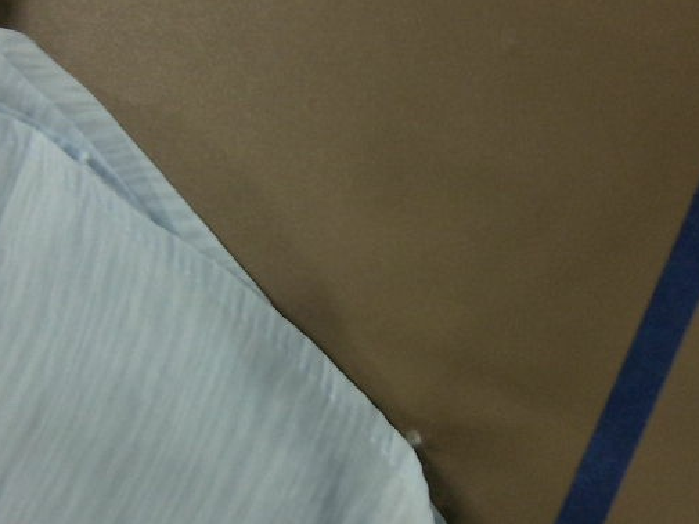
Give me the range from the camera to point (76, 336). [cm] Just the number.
17.3
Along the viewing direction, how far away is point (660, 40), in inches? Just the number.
6.3
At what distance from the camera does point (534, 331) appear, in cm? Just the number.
16.0
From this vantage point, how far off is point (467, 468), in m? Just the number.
0.160
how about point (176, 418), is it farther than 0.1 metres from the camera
Yes
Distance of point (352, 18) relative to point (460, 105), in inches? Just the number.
1.5
